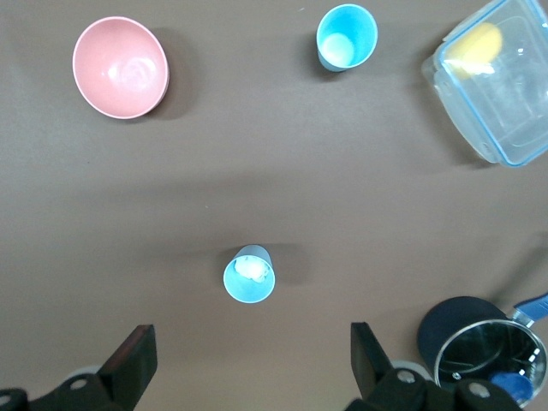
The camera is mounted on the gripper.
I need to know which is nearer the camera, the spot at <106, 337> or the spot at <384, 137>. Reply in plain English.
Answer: Between the spot at <384, 137> and the spot at <106, 337>, the nearer to the camera turns out to be the spot at <384, 137>.
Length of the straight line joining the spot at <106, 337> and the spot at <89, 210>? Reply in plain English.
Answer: Measured point to point, the spot at <106, 337> and the spot at <89, 210> are 241 millimetres apart.
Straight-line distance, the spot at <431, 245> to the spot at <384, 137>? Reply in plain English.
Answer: Taking depth into account, the spot at <431, 245> and the spot at <384, 137> are 199 millimetres apart.
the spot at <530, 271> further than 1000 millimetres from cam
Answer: nope
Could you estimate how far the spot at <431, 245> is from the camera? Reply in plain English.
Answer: The estimated depth of the spot at <431, 245> from the camera is 551 millimetres.
